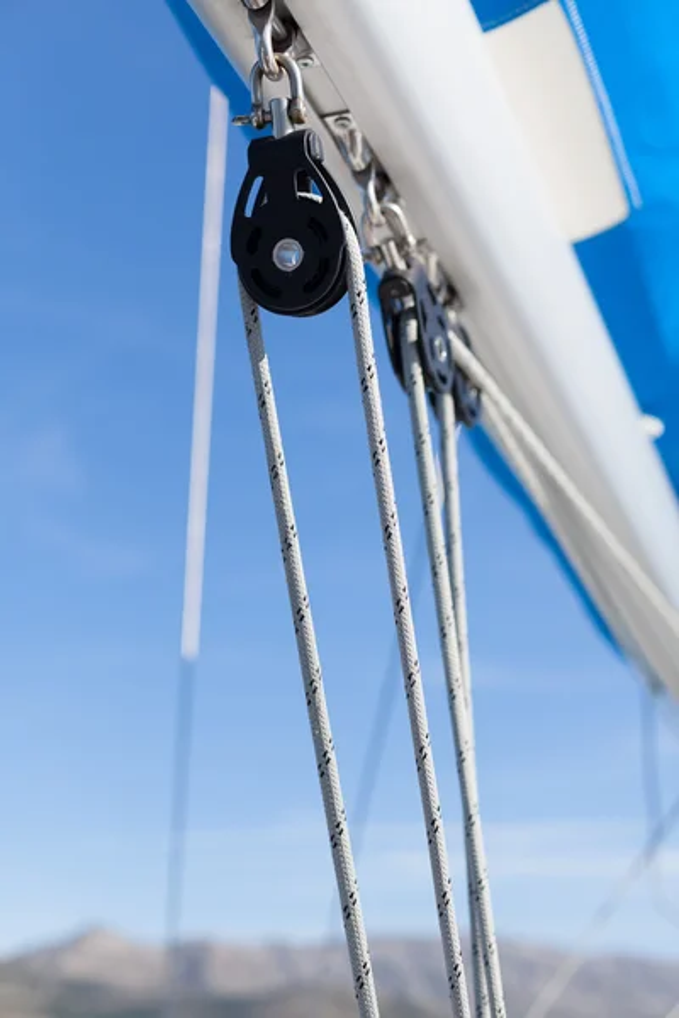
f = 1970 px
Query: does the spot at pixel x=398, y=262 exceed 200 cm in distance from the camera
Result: No
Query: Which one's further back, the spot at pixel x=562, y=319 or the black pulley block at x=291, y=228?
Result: The spot at pixel x=562, y=319 is the more distant one.
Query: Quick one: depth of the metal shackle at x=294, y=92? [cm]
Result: 100 cm.
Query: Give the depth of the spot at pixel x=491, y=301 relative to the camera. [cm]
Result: 138 cm or so.
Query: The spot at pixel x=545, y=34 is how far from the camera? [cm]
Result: Roughly 143 cm from the viewpoint.
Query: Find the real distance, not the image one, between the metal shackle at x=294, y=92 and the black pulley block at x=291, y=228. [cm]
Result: That's roughly 9 cm.
